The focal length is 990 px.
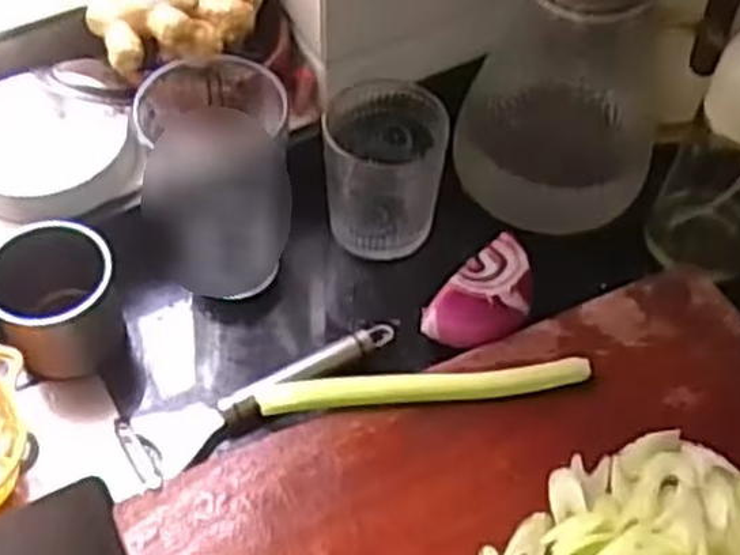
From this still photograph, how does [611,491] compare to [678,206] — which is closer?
[611,491]

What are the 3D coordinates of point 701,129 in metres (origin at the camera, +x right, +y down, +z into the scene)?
(0.206, -0.092, 0.610)

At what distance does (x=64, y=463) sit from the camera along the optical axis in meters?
0.617

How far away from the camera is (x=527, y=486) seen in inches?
21.75

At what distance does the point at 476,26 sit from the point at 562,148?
0.412 feet

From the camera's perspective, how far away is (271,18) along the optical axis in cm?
66.7

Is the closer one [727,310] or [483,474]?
[483,474]

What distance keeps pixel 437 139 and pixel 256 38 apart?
0.142 meters

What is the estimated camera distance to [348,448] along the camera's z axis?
22.23 inches

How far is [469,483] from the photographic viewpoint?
55.4 cm

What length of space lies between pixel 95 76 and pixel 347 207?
0.189 m

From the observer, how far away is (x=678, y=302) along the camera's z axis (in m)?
0.629

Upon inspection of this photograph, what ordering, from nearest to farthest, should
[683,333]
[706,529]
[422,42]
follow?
[706,529] → [683,333] → [422,42]

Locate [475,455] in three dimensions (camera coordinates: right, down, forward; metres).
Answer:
(0.060, 0.102, 0.564)

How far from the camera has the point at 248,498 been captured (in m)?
0.548

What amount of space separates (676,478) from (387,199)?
0.245 m

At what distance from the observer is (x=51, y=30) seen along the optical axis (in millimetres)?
682

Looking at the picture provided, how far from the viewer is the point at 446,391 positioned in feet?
1.905

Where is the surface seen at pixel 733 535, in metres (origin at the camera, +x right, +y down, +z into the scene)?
(0.190, 0.134, 0.512)

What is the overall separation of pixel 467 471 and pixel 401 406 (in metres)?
0.055

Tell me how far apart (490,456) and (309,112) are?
26.8 centimetres

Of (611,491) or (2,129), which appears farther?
(2,129)

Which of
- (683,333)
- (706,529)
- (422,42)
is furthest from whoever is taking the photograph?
(422,42)
